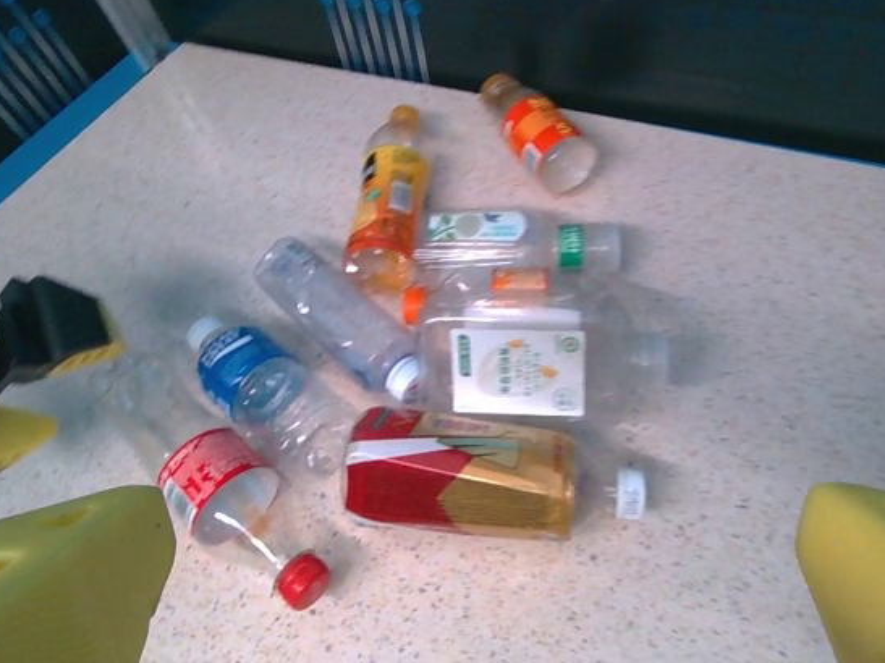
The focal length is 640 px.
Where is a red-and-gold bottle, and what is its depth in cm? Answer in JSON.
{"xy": [463, 471], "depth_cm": 37.2}
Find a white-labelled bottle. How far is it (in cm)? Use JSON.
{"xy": [518, 356], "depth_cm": 41.2}
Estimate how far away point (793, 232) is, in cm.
53.1
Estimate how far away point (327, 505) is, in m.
0.441
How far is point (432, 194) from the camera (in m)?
0.613
